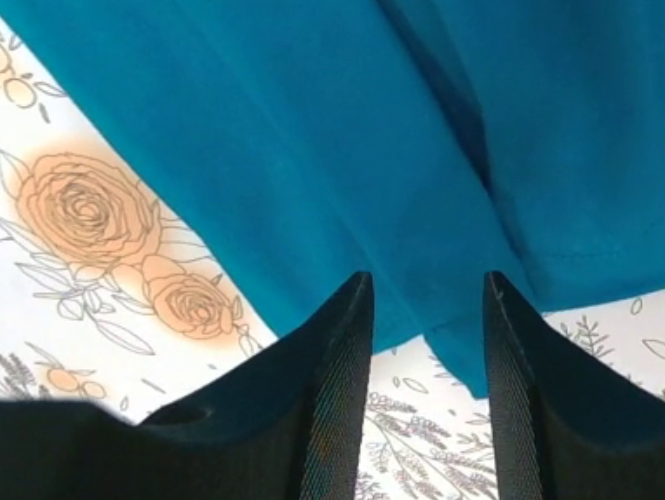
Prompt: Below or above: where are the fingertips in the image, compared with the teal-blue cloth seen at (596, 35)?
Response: In the image, the fingertips are below the teal-blue cloth seen at (596, 35).

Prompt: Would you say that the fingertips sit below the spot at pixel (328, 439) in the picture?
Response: No.

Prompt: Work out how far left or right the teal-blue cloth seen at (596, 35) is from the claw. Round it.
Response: Probably 4 cm right.

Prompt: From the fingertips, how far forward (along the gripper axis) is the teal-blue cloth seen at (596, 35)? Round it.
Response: I'd say 4 cm.

